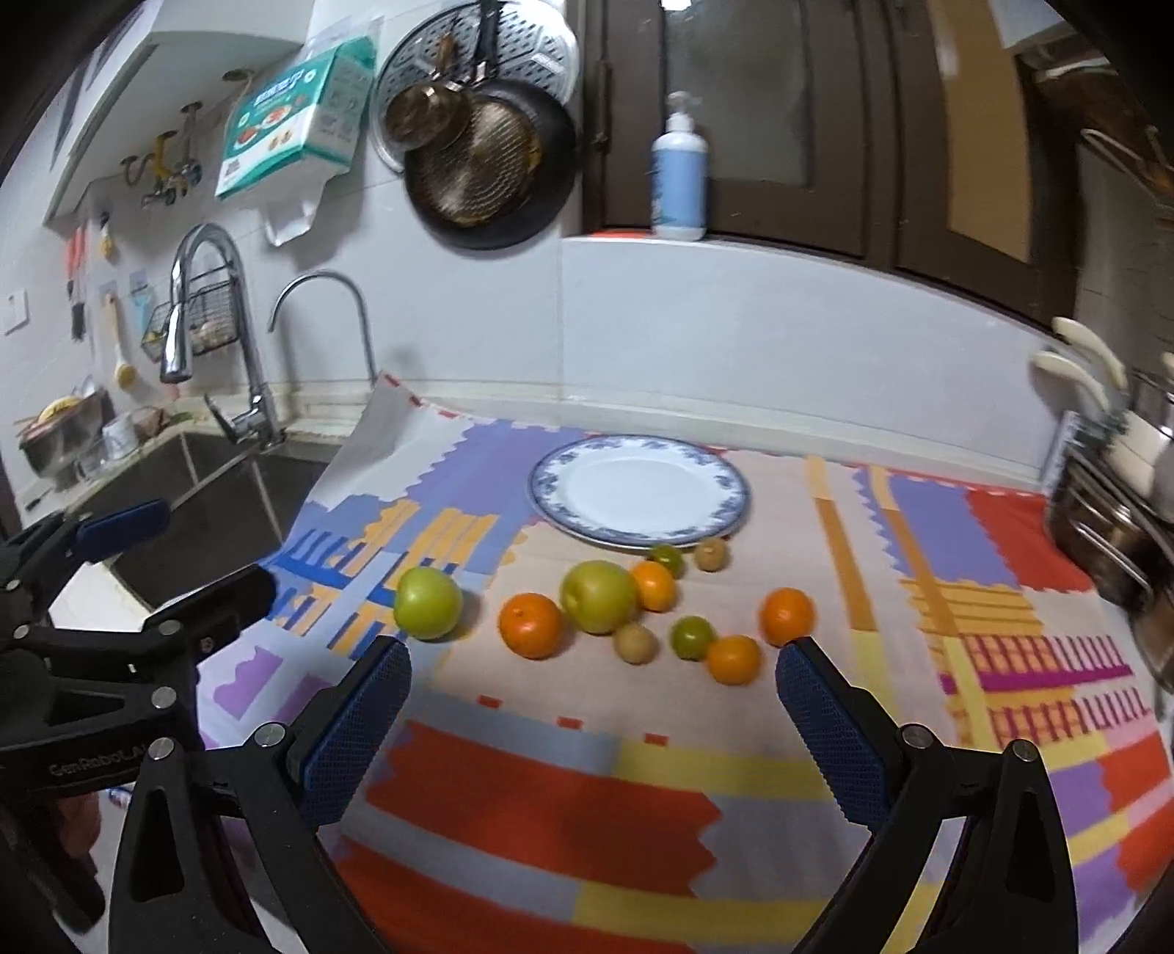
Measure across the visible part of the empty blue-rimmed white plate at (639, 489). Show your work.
True span ≈ 21.5 cm
Opposite edges: (530, 493), (750, 493)
Span in the image = 750 - 530 = 220 px
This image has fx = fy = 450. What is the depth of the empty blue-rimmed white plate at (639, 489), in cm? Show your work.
Depth = focal length × true span / span in the image = 450 × 21.5 / 220 = 44.0 cm
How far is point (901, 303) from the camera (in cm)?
39.0
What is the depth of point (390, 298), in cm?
53.8
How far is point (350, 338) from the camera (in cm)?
58.7
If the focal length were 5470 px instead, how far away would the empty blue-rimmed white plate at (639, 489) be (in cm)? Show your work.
Depth = focal length × true span / span in the image = 5470 × 21.5 / 220 = 534.6 cm
